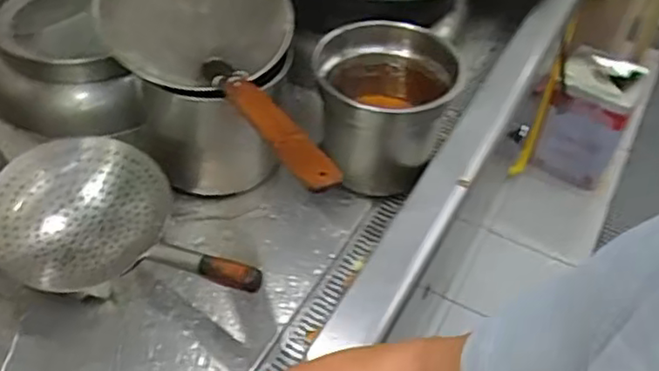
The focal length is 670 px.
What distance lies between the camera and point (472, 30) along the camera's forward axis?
4.445 ft

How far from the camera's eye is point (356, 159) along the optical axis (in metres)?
1.03

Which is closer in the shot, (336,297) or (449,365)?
(449,365)

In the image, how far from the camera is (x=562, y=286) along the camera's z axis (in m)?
1.94

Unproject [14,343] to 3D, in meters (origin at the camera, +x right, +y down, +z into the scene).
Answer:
(-0.420, 0.211, 0.890)

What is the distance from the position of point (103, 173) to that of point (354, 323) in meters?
0.44

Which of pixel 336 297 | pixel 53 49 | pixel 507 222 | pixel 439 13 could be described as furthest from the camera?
pixel 507 222

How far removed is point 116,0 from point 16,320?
0.47 metres

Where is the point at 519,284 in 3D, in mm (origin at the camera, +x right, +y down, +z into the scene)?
(531, 277, 1870)

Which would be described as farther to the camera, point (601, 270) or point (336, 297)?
point (601, 270)

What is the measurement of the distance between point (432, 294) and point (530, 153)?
0.55 meters

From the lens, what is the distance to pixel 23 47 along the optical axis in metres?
1.08

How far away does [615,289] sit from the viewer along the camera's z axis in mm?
2007

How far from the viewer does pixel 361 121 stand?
3.144 feet

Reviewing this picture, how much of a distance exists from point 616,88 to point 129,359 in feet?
5.25

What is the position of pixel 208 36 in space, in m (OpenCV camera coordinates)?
(-0.191, -0.236, 1.055)

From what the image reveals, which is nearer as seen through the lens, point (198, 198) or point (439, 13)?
point (198, 198)

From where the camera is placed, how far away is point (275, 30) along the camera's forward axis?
1.01 meters

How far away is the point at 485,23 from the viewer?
1375 mm

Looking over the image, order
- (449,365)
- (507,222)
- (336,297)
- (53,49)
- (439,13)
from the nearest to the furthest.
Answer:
(449,365)
(336,297)
(53,49)
(439,13)
(507,222)

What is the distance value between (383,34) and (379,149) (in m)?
0.19

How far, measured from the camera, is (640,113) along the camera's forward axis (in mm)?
2090

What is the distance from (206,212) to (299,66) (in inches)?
13.30
